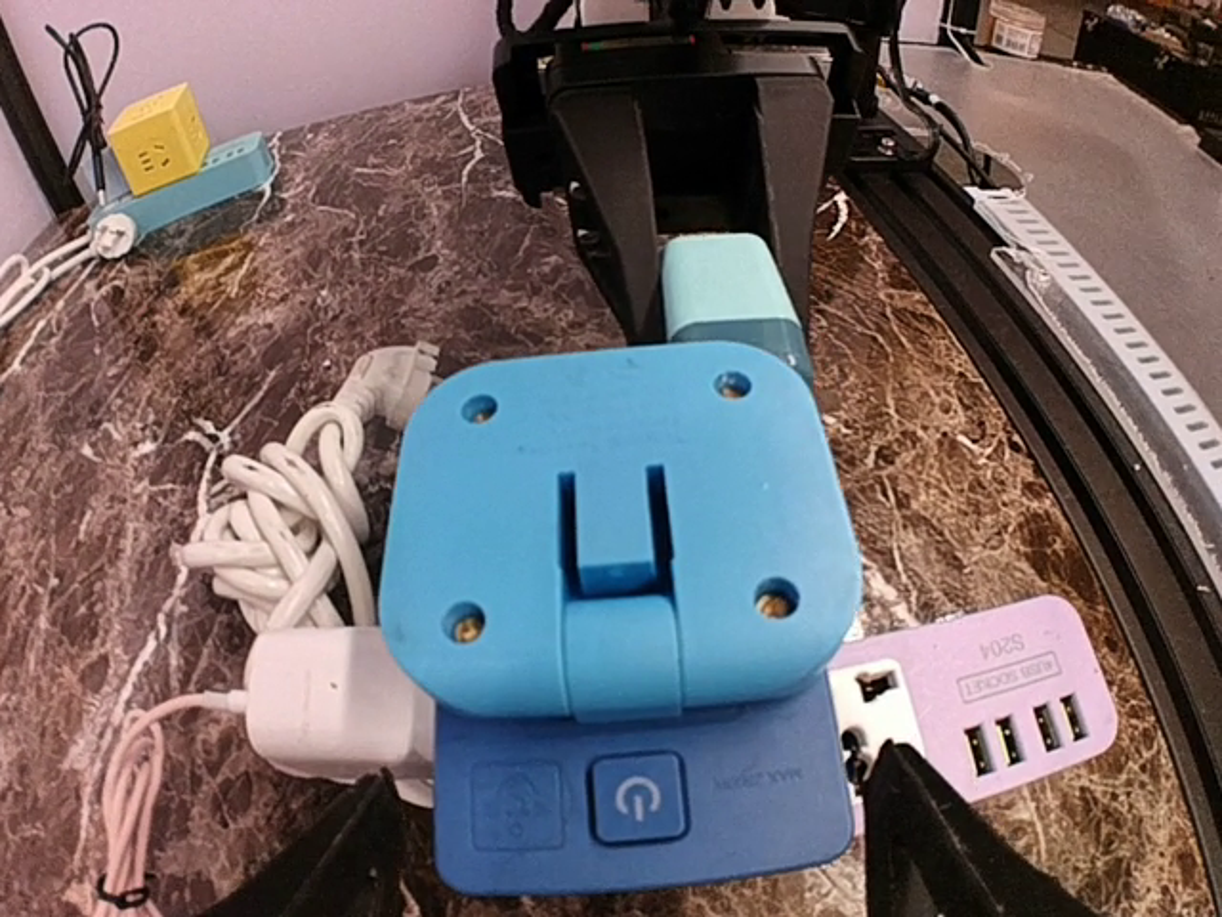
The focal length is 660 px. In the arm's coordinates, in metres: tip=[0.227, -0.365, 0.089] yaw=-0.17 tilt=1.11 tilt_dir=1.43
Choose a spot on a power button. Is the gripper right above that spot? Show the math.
Power button: at (638, 791)
Spot straight below the gripper: (610, 808)
Gap right in the image ≈ 0.005 m
Gap up in the image ≈ 0.000 m
Image right, in the arm's axes = (cos(yaw), sin(yaw)) = (cos(-0.17), sin(-0.17)) = (0.986, -0.169)
Image up, in the arm's axes = (-sin(yaw), cos(yaw)) = (0.169, 0.986)
Move = gap right × image right + gap up × image up = 0.005 × (0.986, -0.169) + 0.000 × (0.169, 0.986) = (0.005, -0.001) m
Goal = tip + move = (0.227, -0.365) + (0.005, -0.001) = (0.232, -0.366) m
Distance to move = √(0.005² + (-0.001)²) = 0.005 m
Lined up (within 0.02 m)? 0.005 < 0.02, so yes
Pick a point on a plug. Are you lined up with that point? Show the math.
Plug: at (337, 711)
Spot straight below the gripper: (610, 808)
Gap right in the image ≈ -0.048 m
Gap up in the image ≈ 0.016 m
Image right, in the arm's axes = (cos(yaw), sin(yaw)) = (cos(-0.17), sin(-0.17)) = (0.986, -0.169)
Image up, in the arm's axes = (-sin(yaw), cos(yaw)) = (0.169, 0.986)
Move = gap right × image right + gap up × image up = -0.048 × (0.986, -0.169) + 0.016 × (0.169, 0.986) = (-0.045, 0.024) m
Goal = tip + move = (0.227, -0.365) + (-0.045, 0.024) = (0.182, -0.341) m
Distance to move = √((-0.045)² + 0.024²) = 0.051 m
Lined up (within 0.02 m)? 0.051 ≥ 0.02, so no
